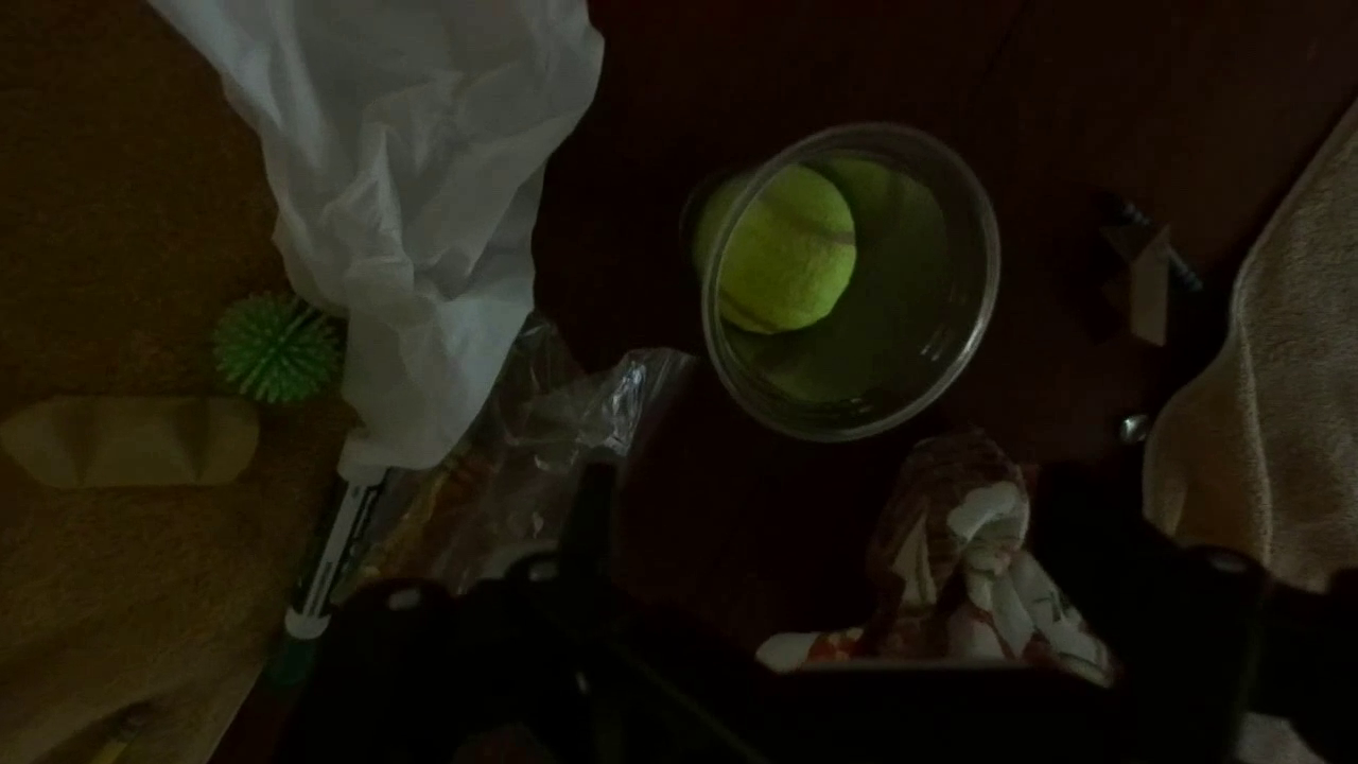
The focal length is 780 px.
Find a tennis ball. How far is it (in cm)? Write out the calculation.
Position in the image: (791, 250)
Endpoints: (716, 261), (855, 236)
Size in the image = sqrt((855 - 716)**2 + (261 - 236)**2) = 141 px
True size ~ 5.0 cm
Depth = focal length * true size / size in the image = 780 * 5.0 / 141 = 27.7 cm
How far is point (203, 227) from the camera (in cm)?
26.4
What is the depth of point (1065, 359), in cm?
39.6
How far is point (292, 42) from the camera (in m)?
0.219
